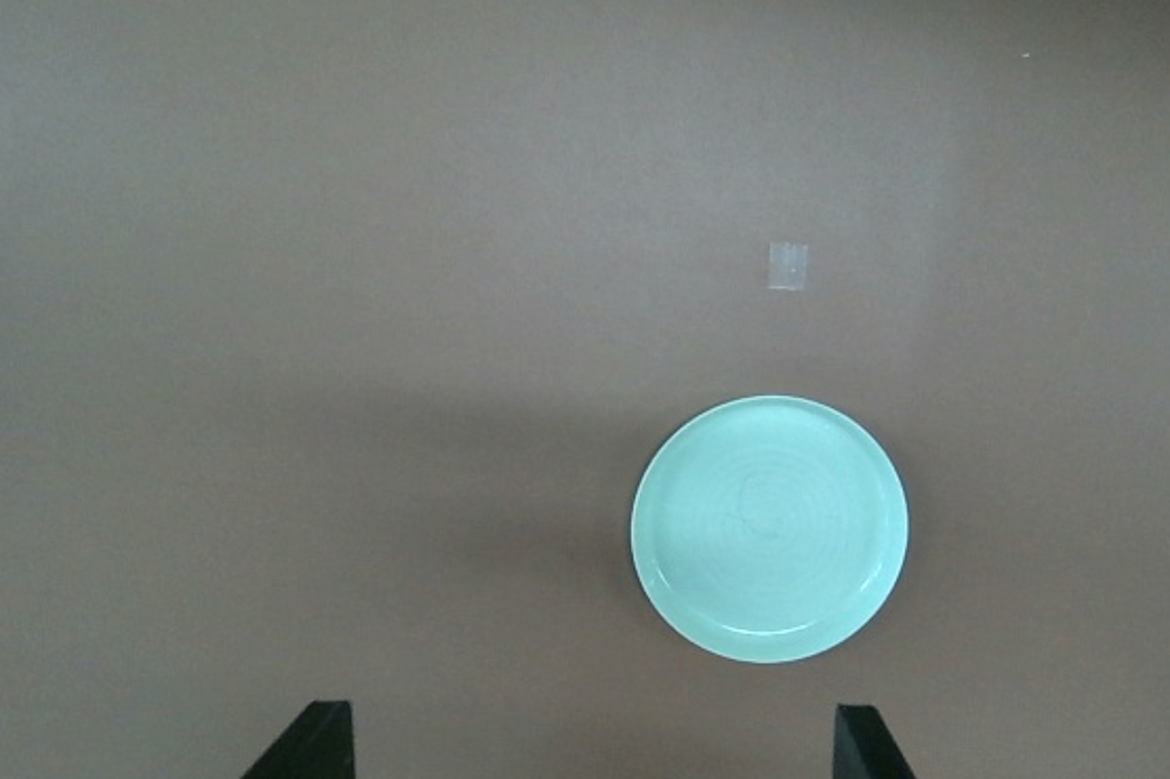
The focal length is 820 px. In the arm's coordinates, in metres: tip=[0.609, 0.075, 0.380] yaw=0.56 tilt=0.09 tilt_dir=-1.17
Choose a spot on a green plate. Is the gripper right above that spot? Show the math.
Green plate: at (771, 510)
Going straight down, the gripper lands at: (641, 405)
Error right in the image: about 0.086 m
Error up in the image: about -0.074 m
Image right, in the arm's axes = (cos(yaw), sin(yaw)) = (cos(0.56), sin(0.56)) = (0.847, 0.531)
Image up, in the arm's axes = (-sin(yaw), cos(yaw)) = (-0.531, 0.847)
Move = error right * image right + error up * image up = 0.086 * (0.847, 0.531) + (-0.074) * (-0.531, 0.847) = (0.112, -0.017) m
New position = tip + move = (0.609, 0.075) + (0.112, -0.017) = (0.721, 0.058) m
Length of the move = sqrt(0.112^2 + (-0.017)^2) = 0.113 m
Lined up (within 0.02 m)? 0.113 >= 0.02, so no
